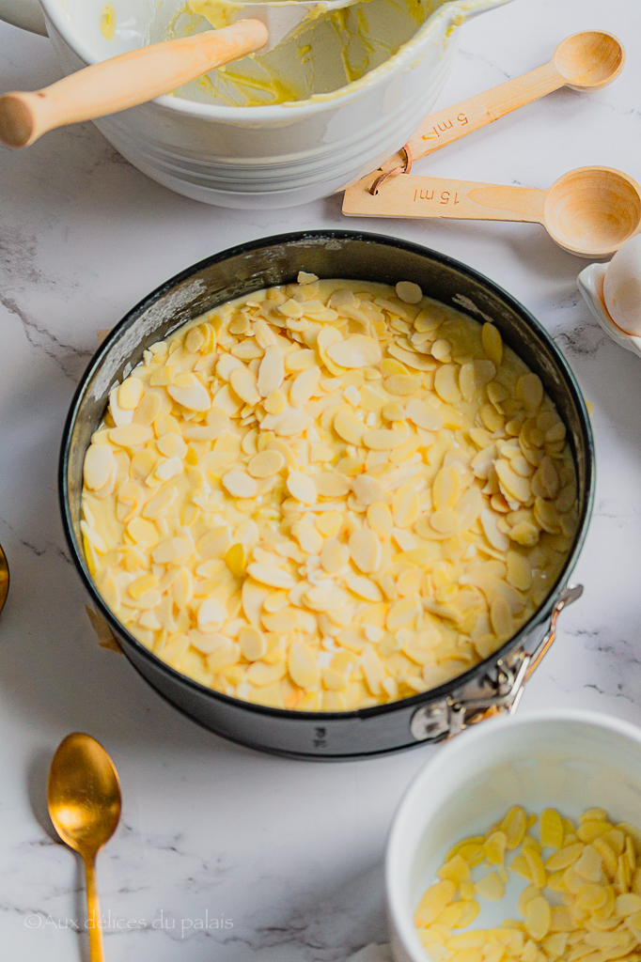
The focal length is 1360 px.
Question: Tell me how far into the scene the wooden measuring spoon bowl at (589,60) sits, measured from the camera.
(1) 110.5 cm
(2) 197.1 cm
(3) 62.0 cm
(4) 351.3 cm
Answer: 3

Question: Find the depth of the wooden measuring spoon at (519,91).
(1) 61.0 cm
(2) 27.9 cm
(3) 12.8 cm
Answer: 1

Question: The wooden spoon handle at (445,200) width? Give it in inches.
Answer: 0.6 in

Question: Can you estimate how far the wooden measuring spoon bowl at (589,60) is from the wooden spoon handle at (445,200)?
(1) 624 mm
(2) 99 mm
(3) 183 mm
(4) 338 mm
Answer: 2

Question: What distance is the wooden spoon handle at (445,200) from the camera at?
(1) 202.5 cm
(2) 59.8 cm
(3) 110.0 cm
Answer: 2

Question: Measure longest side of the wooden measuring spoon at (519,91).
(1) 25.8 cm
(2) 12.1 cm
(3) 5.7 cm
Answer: 2

